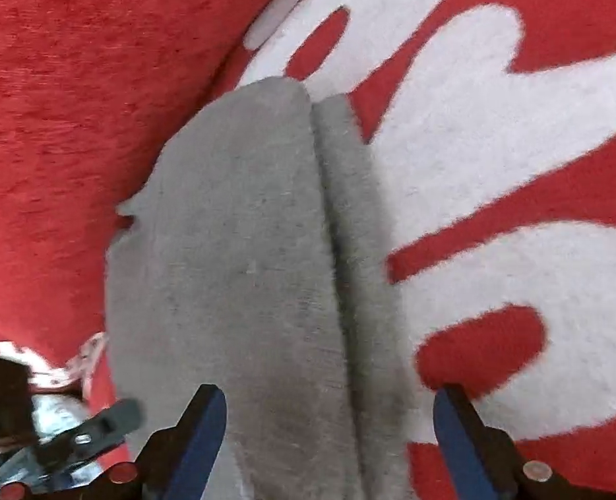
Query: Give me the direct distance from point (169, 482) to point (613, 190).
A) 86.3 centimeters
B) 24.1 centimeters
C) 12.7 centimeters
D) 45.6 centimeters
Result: C) 12.7 centimeters
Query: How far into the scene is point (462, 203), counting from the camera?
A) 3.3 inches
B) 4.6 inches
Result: B) 4.6 inches
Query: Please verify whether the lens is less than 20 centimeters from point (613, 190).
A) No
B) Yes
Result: B) Yes
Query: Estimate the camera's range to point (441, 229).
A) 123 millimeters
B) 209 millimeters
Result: A) 123 millimeters
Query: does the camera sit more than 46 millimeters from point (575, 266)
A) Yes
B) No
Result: A) Yes
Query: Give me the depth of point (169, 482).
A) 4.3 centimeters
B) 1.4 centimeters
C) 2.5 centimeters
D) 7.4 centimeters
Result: D) 7.4 centimeters
